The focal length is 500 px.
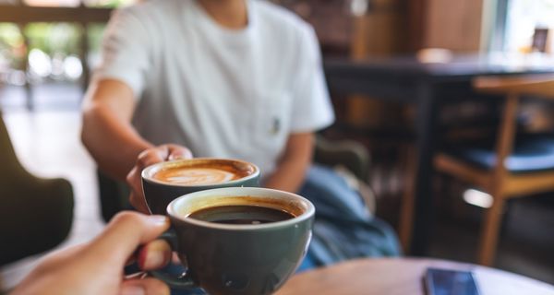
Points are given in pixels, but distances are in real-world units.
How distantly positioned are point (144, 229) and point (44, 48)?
7.31m

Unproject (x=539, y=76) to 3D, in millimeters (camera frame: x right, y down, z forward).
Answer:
(1197, -326, 2279)

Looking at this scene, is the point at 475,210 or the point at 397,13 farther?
the point at 397,13

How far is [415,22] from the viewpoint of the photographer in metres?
3.95

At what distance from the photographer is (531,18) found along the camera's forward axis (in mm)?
3898

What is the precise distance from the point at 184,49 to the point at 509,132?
1.26 metres

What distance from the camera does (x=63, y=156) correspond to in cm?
398

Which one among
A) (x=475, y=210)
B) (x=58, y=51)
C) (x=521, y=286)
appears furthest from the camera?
(x=58, y=51)

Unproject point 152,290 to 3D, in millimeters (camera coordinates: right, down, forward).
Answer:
(-90, 104, 361)

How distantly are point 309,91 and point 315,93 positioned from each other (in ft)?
0.08

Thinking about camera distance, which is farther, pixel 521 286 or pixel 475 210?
pixel 475 210

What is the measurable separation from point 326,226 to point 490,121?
63.5 inches

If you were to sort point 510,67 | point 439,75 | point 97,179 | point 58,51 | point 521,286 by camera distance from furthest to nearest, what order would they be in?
point 58,51
point 510,67
point 439,75
point 97,179
point 521,286

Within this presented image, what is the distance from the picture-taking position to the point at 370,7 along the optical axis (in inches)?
153

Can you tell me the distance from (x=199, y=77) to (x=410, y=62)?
1.61 m

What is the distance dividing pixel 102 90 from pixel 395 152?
10.5ft

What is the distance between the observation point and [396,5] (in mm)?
3988

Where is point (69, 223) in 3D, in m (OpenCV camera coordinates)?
(-0.58, 0.21, 1.40)

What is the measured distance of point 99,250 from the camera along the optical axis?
0.33m

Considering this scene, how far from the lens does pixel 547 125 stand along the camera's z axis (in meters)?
3.57

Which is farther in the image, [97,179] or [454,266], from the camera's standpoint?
[97,179]

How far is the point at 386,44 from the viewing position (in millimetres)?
4047

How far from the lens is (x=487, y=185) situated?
6.36 feet
